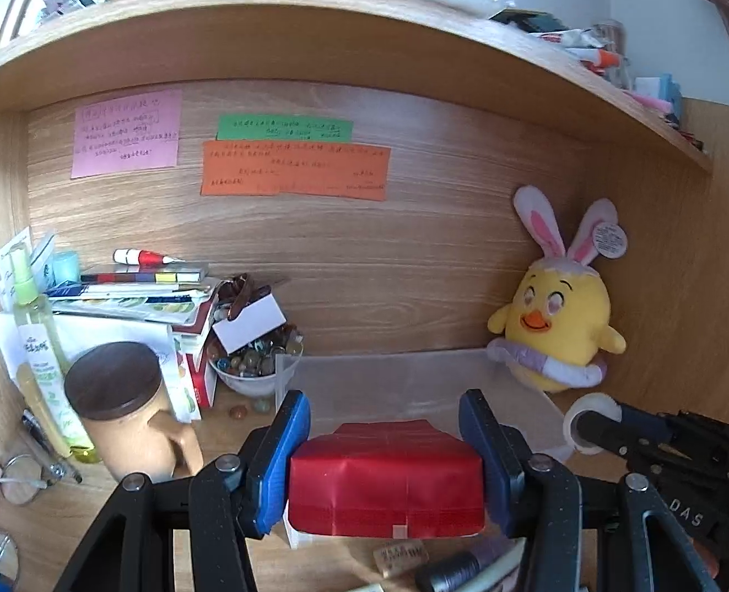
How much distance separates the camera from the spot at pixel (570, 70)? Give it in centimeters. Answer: Approx. 14.6 centimeters.
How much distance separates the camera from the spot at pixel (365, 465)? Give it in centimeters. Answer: Approx. 7.9 centimeters.
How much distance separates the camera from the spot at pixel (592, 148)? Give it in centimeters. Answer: Approx. 39.1 centimeters.
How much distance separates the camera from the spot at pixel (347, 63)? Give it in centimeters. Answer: Approx. 22.4 centimeters.
